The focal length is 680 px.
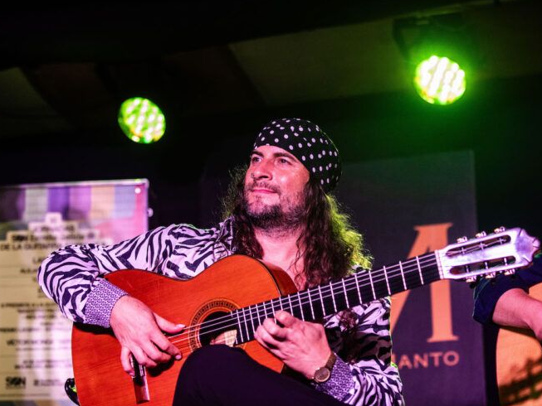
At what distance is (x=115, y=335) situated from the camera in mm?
2372

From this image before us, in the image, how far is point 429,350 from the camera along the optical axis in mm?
4292

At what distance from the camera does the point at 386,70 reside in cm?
448

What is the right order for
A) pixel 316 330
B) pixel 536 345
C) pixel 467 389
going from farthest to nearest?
pixel 467 389
pixel 536 345
pixel 316 330

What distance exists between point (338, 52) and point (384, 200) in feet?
3.35

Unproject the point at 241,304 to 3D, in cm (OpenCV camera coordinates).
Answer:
(-10, 34, 230)

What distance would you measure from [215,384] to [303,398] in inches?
9.2

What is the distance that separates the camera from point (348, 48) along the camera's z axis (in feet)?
13.7

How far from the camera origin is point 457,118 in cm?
457

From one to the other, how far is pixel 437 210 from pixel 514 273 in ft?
8.38

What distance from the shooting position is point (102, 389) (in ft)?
8.04

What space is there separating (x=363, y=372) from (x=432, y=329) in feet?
7.20

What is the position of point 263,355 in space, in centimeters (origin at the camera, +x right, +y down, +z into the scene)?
(-2, 49, 219)

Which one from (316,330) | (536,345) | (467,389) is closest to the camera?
(316,330)

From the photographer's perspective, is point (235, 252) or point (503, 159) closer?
point (235, 252)

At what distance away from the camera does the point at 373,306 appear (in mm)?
2613

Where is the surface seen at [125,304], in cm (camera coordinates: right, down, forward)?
(-50, 35, 235)

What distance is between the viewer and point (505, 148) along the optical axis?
14.5 ft

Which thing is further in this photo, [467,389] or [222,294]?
[467,389]

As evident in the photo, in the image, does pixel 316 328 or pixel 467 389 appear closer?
pixel 316 328

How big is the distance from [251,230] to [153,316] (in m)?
0.66

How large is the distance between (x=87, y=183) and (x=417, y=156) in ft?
7.82

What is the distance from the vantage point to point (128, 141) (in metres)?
5.23
